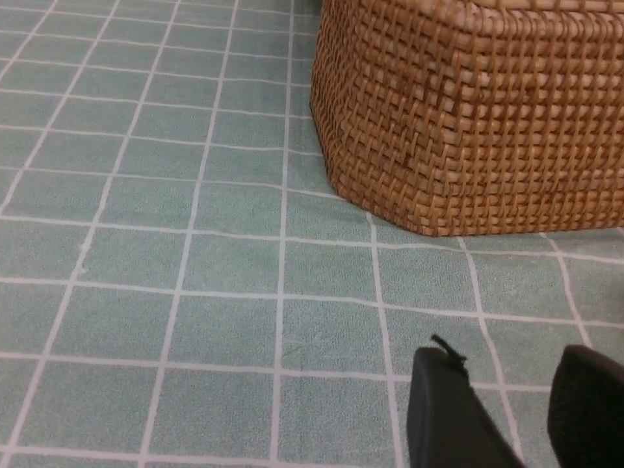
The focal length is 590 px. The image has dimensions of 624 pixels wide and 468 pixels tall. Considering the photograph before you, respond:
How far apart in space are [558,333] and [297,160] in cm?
17.3

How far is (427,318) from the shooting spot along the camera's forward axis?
0.273 metres

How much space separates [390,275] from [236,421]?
0.358 ft

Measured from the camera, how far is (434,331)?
26.8cm

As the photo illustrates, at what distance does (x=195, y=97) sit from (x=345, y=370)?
0.240 m

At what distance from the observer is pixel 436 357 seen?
0.356 ft

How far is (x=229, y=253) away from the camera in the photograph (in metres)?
0.292

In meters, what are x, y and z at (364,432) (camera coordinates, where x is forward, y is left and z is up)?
(0.225, -0.020, -0.076)

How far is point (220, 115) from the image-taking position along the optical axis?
0.391m

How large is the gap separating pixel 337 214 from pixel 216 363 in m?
0.118

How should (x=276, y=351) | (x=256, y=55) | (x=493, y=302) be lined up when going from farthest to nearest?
(x=256, y=55)
(x=493, y=302)
(x=276, y=351)

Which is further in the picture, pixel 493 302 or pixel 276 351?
pixel 493 302

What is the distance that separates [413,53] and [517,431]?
16.5 cm

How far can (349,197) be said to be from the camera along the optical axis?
1.086ft

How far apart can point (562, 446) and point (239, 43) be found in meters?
0.422

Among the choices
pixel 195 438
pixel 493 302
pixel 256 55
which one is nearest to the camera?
pixel 195 438

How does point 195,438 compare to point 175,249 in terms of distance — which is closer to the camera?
point 195,438

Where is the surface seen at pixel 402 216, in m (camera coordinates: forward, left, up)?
(0.313, -0.048, 0.009)

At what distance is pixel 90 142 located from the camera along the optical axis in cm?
35.4

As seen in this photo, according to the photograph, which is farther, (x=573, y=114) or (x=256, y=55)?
(x=256, y=55)

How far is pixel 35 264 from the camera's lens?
0.894ft

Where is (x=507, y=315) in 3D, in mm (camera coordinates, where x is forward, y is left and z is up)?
(280, -91, -38)

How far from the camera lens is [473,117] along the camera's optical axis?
272 millimetres
